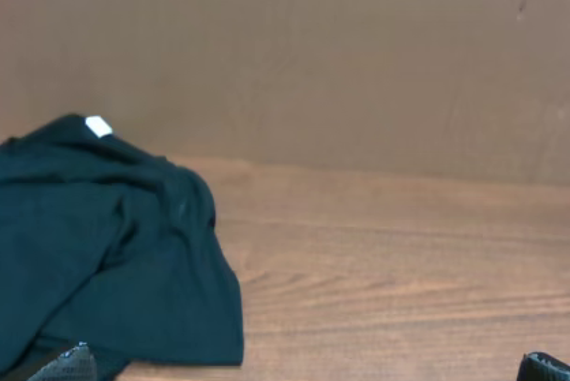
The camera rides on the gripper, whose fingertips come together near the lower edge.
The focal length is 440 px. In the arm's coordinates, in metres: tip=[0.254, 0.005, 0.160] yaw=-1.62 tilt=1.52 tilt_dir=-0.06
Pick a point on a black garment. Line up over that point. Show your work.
Black garment: at (45, 249)
Where the gripper would land: below the picture
Gap right in the picture: about -0.197 m
Gap up in the picture: about 0.228 m
Picture right, in the arm's axes = (cos(yaw), sin(yaw)) = (cos(-1.62), sin(-1.62)) = (-0.049, -0.999)
Picture up, in the arm's axes = (-sin(yaw), cos(yaw)) = (0.999, -0.049)
Move = gap right * picture right + gap up * picture up = -0.197 * (-0.049, -0.999) + 0.228 * (0.999, -0.049) = (0.237, 0.186) m
New position = tip + move = (0.254, 0.005) + (0.237, 0.186) = (0.491, 0.191) m
Distance to move = sqrt(0.237^2 + 0.186^2) = 0.301 m
Already lined up (within 0.02 m)? 0.301 >= 0.02, so no
